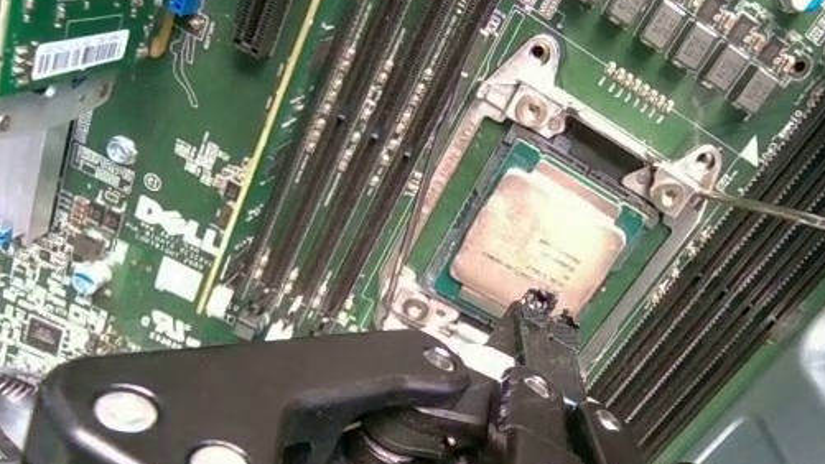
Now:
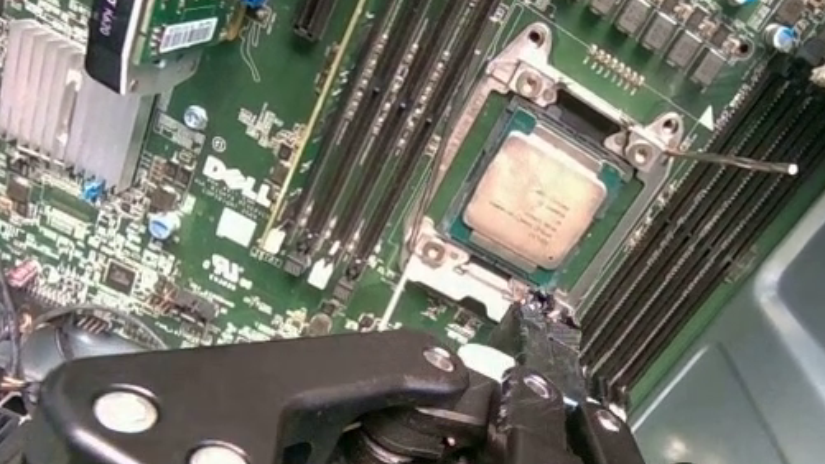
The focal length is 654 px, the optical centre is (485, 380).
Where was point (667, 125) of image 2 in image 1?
[701, 160]
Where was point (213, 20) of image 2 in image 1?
[122, 33]
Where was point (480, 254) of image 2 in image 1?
[471, 312]
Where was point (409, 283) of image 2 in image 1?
hidden
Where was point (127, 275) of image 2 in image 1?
[52, 333]
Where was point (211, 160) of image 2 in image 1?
[144, 201]
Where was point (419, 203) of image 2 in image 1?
[397, 251]
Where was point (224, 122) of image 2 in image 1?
[157, 156]
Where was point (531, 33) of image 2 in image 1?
[533, 48]
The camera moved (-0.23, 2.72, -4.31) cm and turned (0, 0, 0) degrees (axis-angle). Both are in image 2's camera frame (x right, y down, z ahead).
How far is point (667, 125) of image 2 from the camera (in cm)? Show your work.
Match in image 1: (701, 160)
Lens distortion: small
With the camera's turn undone = (701, 160) rotated by (0, 0, 0) degrees = (701, 160)
Disparity in y = 160 - 125 = 35 px
Pixels from centre = 160 - 380 = -220 px
Depth = (focal length * move down - pixels from centre * move ahead) / disparity = (654 * 2.72 - (-220) * (-4.31)) / 35 = (1778.88 - 948.2) / 35 = 830.68 / 35 = 23.7 cm
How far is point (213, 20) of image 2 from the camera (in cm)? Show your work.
Match in image 1: (122, 33)
Lens distortion: small
With the camera's turn undone = (122, 33) rotated by (0, 0, 0) degrees = (122, 33)
Disparity in x = 122 - 213 = -91 px
Pixels from centre = 122 - 485 = -363 px
Depth = (focal length * move right - pixels from centre * move ahead) / disparity = (654 * (-0.23) - (-363) * (-4.31)) / (-91) = (-150.42 - 1564.53) / (-91) = -1714.95 / (-91) = 18.8 cm
